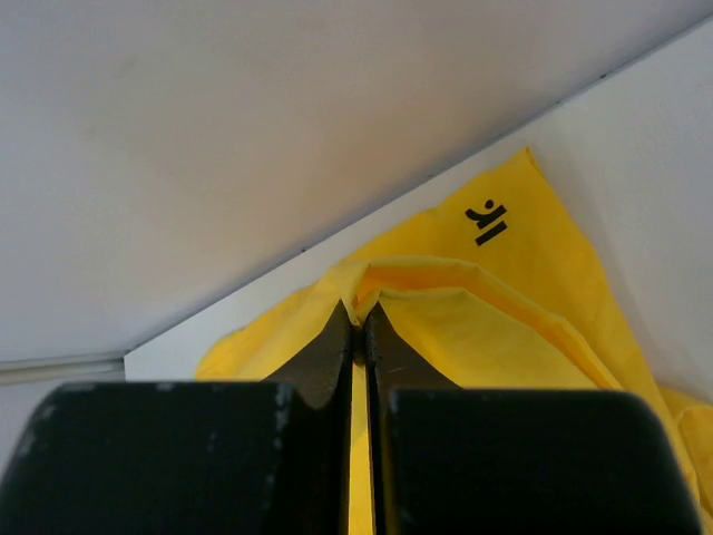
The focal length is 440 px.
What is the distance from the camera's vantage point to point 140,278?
14.49 inches

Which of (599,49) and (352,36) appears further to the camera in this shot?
(599,49)

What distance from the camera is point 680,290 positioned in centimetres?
25.4

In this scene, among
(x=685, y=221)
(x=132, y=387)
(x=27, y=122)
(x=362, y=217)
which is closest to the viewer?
(x=132, y=387)

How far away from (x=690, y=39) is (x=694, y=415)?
22.5cm

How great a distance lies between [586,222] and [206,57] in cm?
25.5

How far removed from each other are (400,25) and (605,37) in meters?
0.139

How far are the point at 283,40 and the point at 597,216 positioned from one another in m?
0.230

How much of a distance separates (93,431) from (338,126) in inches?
9.10

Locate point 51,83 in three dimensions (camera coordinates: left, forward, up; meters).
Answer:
(0.124, 0.163, 0.069)

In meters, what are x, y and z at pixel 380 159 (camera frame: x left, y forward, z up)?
(-0.010, 0.301, 0.070)

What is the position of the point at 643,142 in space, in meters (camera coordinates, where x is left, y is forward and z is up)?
(-0.180, 0.275, 0.076)

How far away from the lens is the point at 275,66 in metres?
0.190

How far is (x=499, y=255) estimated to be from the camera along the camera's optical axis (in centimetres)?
31.9

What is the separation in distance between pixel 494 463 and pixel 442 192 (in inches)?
13.43

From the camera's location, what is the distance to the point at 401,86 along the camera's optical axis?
230 mm

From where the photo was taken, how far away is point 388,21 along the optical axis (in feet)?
0.609

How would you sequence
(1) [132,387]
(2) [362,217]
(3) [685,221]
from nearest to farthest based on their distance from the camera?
1. (1) [132,387]
2. (3) [685,221]
3. (2) [362,217]

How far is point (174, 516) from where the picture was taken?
32 mm

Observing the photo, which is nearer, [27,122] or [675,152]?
[27,122]

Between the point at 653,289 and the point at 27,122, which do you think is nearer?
the point at 27,122

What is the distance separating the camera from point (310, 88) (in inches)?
8.28

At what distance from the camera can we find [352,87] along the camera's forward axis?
219 millimetres
